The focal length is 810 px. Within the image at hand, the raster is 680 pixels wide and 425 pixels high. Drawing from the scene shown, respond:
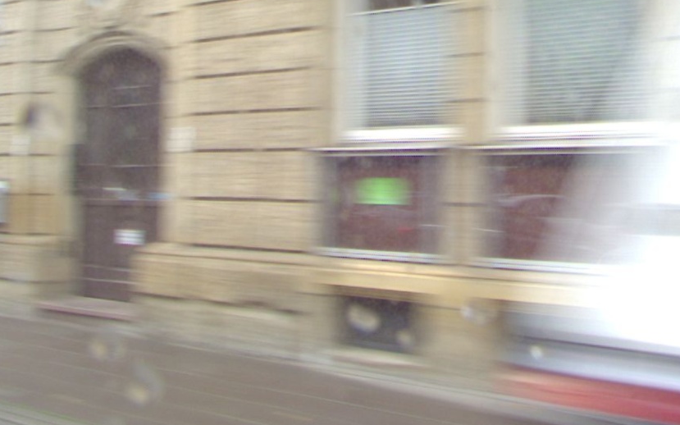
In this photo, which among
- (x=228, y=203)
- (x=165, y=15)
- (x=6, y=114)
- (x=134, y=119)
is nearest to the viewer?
(x=228, y=203)

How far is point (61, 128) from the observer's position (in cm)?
873

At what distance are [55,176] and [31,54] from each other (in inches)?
49.5

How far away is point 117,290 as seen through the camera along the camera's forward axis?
27.9 feet

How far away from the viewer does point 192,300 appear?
282 inches

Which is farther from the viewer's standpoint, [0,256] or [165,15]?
[0,256]

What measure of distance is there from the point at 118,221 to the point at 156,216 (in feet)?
1.91

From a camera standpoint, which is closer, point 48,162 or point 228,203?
point 228,203

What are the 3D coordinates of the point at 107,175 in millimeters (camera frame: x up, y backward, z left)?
(381, -8539, 2366)

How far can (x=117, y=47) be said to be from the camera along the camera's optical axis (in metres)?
8.35

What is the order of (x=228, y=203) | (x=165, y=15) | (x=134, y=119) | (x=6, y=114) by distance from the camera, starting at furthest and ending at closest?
(x=6, y=114), (x=134, y=119), (x=165, y=15), (x=228, y=203)

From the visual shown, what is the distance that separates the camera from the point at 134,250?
8.36 meters

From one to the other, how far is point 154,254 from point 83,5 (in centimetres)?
275

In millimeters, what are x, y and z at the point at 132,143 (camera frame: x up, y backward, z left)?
(845, -10407, 2584)

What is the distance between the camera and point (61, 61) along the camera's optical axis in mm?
8675

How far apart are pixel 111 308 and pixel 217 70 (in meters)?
2.43

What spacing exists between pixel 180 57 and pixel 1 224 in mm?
3078

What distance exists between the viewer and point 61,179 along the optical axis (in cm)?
873

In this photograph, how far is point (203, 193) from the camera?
719 cm

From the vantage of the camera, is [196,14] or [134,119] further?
[134,119]

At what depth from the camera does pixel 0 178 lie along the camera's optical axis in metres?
8.93

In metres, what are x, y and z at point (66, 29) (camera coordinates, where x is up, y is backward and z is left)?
(1.83, -8.58, 2.81)

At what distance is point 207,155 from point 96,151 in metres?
2.21
